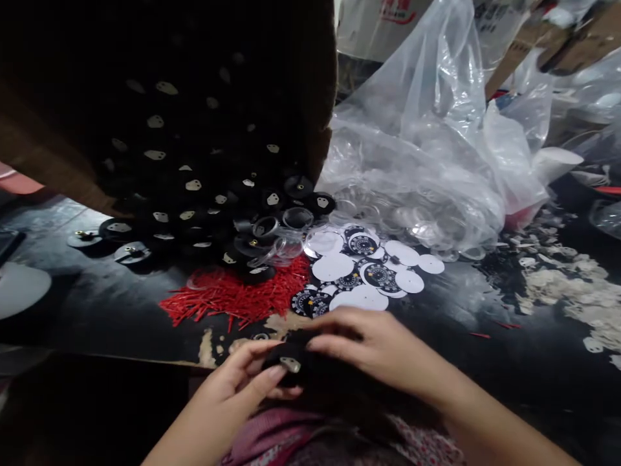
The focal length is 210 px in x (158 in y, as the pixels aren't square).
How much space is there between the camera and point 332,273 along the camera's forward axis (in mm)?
305

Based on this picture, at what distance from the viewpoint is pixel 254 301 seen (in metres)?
0.279

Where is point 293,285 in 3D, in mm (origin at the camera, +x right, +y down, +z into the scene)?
(-23, 100, 296)

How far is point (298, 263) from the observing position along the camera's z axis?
1.041 ft

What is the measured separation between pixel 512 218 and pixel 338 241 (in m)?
0.317

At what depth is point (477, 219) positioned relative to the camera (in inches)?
11.44

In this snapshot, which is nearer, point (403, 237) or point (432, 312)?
point (432, 312)

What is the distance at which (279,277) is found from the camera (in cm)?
29.5

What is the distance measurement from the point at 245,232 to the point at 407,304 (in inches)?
10.89

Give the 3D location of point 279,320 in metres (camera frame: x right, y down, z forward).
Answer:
(-0.040, 0.152, 0.274)

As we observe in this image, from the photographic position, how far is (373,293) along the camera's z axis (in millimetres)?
297

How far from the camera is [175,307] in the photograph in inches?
10.92

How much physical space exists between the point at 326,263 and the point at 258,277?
98 millimetres

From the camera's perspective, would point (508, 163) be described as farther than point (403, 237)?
No

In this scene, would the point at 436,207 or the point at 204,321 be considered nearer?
the point at 204,321

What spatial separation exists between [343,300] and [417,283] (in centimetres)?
12.3

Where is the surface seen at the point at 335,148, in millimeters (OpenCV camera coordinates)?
(42, -192, 347)

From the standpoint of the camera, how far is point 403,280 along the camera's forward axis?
31.3 cm

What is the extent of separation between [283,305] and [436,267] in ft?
0.839

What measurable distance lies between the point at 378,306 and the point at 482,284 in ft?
0.611

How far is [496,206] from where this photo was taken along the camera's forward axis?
0.294 meters
